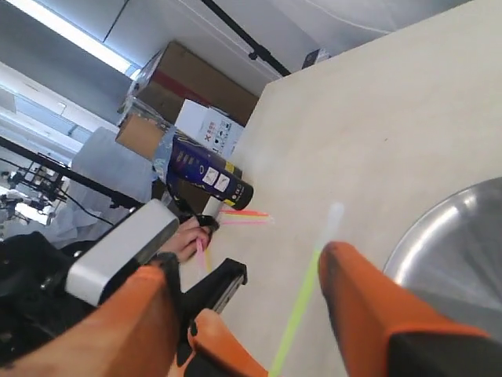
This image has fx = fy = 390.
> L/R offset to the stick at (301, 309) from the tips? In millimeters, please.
From here, 66 millimeters right.
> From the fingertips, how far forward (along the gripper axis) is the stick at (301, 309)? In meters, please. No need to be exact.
I'd say 0.30 meters.
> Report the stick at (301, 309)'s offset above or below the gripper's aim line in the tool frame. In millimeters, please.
It's 258 millimeters down in the gripper's frame.
